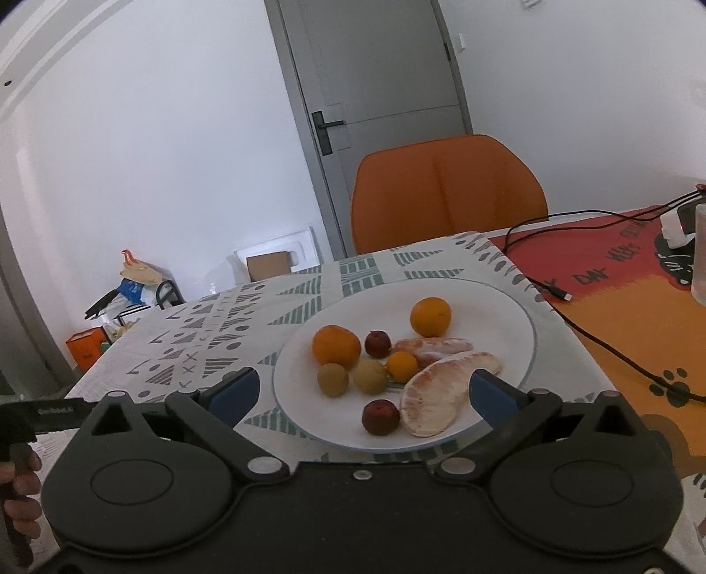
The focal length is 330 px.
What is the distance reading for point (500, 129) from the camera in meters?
1.241

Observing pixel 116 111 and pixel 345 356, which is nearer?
pixel 345 356

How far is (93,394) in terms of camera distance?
33.9cm

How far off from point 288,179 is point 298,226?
0.866ft

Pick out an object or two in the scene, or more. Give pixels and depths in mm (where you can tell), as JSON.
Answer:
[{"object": "orange chair", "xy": [446, 194], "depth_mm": 770}, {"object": "black cable", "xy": [609, 349]}, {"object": "glass", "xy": [700, 256]}]

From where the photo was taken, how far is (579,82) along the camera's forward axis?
63.0 centimetres

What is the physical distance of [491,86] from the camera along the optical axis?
1.155m

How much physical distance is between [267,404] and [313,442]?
6.8 cm

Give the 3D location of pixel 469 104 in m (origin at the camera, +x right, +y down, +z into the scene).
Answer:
(0.550, -0.970, 1.448)

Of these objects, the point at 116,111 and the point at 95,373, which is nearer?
the point at 95,373

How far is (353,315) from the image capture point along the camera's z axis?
1.063ft

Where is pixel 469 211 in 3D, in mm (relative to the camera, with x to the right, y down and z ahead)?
(259, -195, 761)

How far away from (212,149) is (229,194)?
276 millimetres

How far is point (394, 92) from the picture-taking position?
4.762ft

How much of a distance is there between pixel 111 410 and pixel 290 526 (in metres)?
0.062

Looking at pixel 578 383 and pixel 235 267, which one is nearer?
pixel 578 383

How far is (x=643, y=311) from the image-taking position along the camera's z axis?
246mm

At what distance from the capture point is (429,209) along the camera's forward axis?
2.502 feet
